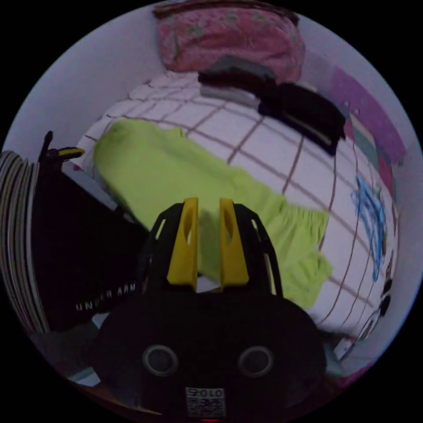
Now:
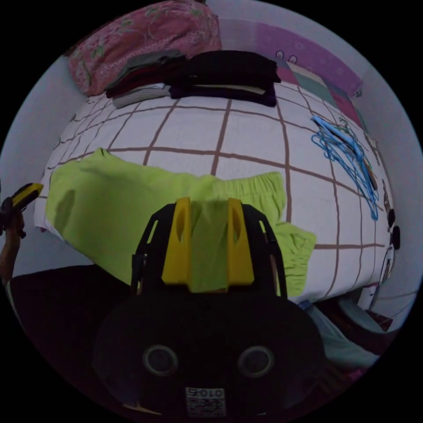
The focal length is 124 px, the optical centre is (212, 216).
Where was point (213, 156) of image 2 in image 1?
[285, 180]
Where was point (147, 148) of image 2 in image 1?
[233, 148]
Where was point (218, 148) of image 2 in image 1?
[290, 175]
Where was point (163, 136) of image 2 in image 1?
[249, 144]
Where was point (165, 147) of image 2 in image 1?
[251, 155]
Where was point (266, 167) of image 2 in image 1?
[316, 205]
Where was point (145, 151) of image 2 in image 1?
[231, 150]
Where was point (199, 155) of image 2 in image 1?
[275, 175]
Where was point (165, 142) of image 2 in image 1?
[251, 151]
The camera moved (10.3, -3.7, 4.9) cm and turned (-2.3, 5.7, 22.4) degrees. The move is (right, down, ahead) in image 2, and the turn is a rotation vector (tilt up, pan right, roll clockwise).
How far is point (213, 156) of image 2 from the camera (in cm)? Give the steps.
Match in image 1: (285, 180)
Lens distortion: too large to triangulate
Estimated depth ≈ 23.0 cm
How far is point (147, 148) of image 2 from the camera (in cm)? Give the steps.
Match in image 1: (233, 148)
Lens distortion: too large to triangulate
Estimated depth ≈ 23.9 cm
